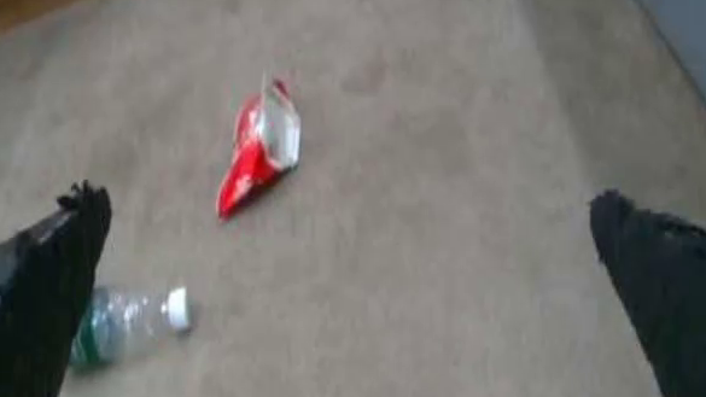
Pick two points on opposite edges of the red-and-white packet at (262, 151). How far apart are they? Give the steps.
Actual span ~ 7.9 cm
Edges: (234, 145), (297, 160)
Span in pixels = sqrt((297 - 234)**2 + (160 - 145)**2) = 65 px
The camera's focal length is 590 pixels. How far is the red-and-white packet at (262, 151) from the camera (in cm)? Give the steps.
Depth = focal length * actual span / span in pixels = 590 * 7.9 / 65 = 71.7 cm
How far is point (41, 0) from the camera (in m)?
1.245
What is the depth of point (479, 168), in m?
0.616
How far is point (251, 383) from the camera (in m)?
0.551
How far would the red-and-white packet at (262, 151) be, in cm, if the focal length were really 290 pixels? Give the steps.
Depth = focal length * actual span / span in pixels = 290 * 7.9 / 65 = 35.2 cm
